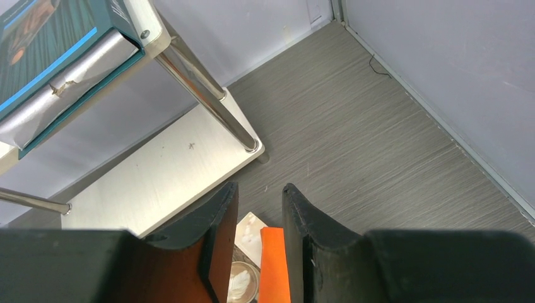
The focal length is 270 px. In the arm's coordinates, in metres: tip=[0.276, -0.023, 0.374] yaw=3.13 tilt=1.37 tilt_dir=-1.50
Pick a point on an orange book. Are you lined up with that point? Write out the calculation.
Orange book: at (274, 290)
Where the gripper would land, going straight down: (344, 260)
Gap right in the image ≈ -0.087 m
Gap up in the image ≈ -0.045 m
Image right, in the arm's axes = (cos(yaw), sin(yaw)) = (cos(3.13), sin(3.13)) = (-1.000, 0.012)
Image up, in the arm's axes = (-sin(yaw), cos(yaw)) = (-0.012, -1.000)
Move = gap right × image right + gap up × image up = -0.087 × (-1.000, 0.012) + (-0.045) × (-0.012, -1.000) = (0.088, 0.044) m
Goal = tip + move = (0.276, -0.023) + (0.088, 0.044) = (0.364, 0.021) m
Length of the move = √(0.088² + 0.044²) = 0.098 m
Lined up (within 0.02 m)? 0.098 ≥ 0.02, so no
